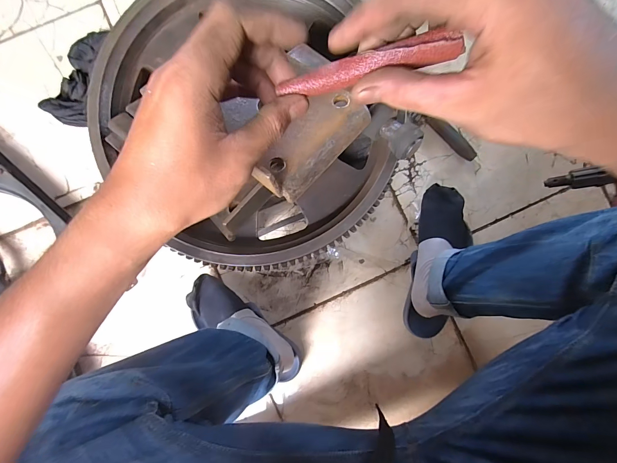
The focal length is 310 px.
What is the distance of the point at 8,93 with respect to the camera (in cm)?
66.9

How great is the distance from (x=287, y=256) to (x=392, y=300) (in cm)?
41.4

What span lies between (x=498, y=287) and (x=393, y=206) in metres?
0.28

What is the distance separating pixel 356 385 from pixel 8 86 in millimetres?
984

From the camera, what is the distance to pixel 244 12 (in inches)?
5.70

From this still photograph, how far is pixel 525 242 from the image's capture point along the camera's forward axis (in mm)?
373

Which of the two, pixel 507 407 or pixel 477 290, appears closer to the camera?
pixel 507 407

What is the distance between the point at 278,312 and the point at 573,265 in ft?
1.60

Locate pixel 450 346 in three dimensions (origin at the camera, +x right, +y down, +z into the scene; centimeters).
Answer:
(29.3, 23.8, 63.2)

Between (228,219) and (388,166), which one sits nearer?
(228,219)

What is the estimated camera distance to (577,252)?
30.3 cm

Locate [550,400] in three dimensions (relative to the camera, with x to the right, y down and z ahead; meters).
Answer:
(0.219, 0.153, 0.277)

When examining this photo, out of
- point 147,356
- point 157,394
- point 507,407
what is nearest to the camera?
point 157,394

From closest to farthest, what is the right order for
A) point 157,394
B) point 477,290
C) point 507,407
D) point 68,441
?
point 68,441, point 157,394, point 507,407, point 477,290

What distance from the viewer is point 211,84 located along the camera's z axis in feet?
0.47

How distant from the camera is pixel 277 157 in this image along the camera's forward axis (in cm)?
24.4

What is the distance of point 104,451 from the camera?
0.666 ft

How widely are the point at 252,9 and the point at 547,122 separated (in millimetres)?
147

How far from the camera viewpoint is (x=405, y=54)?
15.7 cm

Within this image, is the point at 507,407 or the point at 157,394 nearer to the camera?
the point at 157,394

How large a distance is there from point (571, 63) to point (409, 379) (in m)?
0.64

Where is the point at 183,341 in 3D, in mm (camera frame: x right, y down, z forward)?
(-157, 139, 385)

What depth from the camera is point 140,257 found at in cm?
16.1
